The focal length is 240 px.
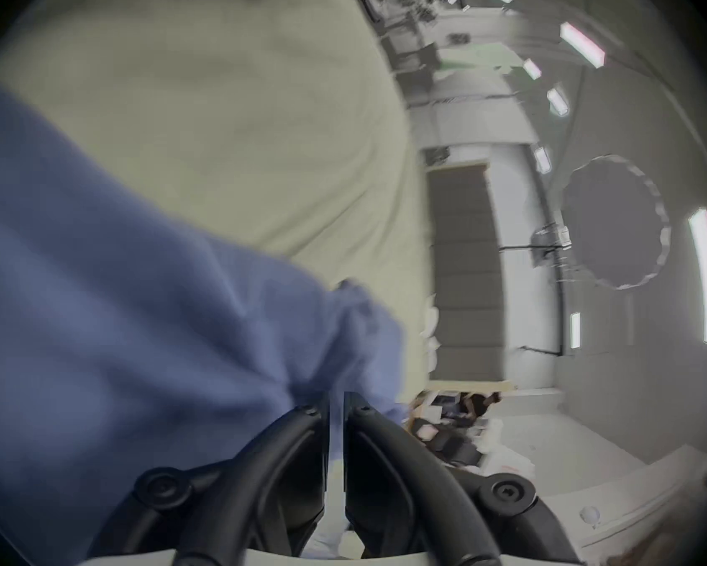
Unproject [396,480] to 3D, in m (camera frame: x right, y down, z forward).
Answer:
(0.013, 0.055, 0.050)

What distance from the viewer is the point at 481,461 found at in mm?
248

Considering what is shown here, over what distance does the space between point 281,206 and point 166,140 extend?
8.5 centimetres

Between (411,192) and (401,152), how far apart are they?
13.6 centimetres

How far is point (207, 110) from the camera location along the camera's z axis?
0.283ft

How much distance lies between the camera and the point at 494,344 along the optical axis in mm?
891

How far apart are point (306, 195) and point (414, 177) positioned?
0.723 m

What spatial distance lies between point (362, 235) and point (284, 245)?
14.5cm

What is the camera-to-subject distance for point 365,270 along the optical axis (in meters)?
0.293

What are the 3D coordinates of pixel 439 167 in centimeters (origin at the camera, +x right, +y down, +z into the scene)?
(49.9, -66.8, 122.5)

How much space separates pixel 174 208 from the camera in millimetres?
81

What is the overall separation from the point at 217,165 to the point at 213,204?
2.1 centimetres

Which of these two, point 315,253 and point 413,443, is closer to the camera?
point 413,443

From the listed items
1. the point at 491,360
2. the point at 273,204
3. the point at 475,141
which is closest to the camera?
the point at 273,204

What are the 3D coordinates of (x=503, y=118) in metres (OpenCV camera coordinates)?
(1.900, -2.067, 2.137)

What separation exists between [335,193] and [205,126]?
143 mm

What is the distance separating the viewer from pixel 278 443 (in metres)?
0.061

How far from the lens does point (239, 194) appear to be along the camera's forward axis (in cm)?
11.4

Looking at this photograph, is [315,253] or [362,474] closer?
[362,474]

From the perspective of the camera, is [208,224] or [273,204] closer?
[208,224]

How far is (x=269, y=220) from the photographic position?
13.7cm

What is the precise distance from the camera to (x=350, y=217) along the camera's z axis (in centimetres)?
25.1

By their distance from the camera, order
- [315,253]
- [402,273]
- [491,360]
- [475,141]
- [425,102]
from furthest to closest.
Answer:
[425,102] > [475,141] > [491,360] > [402,273] > [315,253]
